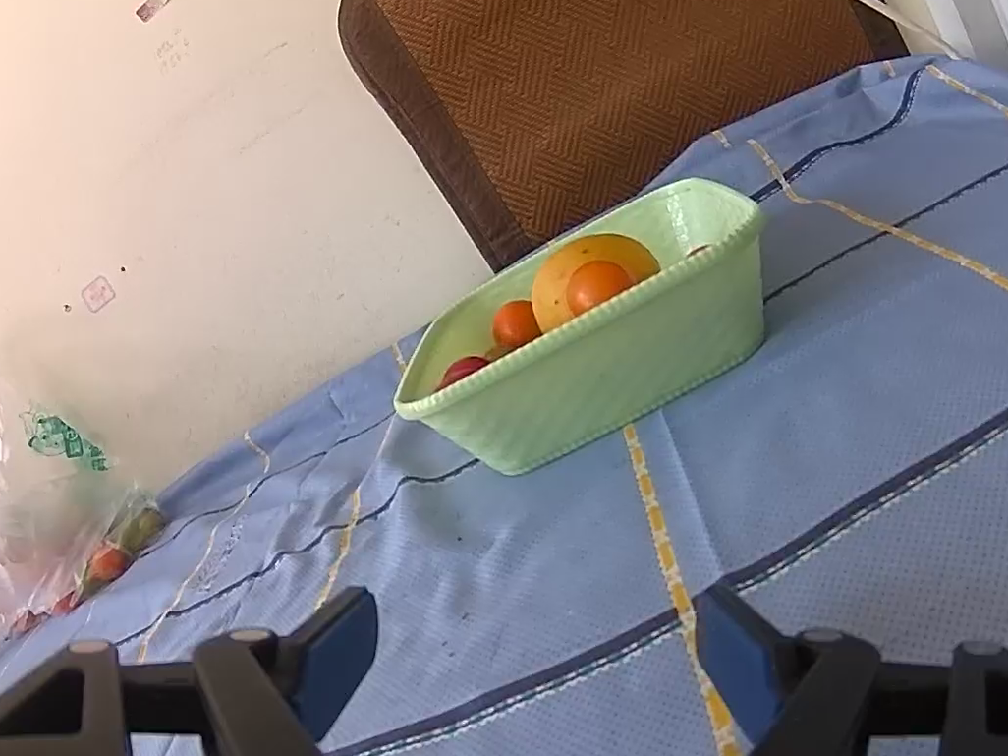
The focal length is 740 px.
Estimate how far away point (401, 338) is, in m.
0.602
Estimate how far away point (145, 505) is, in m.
0.637
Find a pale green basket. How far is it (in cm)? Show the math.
Position in the image: (634, 353)
Edges: (417, 420), (758, 245)
Size in pixels = sqrt((758 - 417)^2 + (420 - 245)^2) = 383 px
True size: about 14.9 cm
Depth = focal length * true size / size in pixels = 740 * 14.9 / 383 = 28.8 cm
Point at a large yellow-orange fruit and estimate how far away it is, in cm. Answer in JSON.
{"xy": [551, 268], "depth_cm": 33.1}
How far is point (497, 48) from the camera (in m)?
0.479
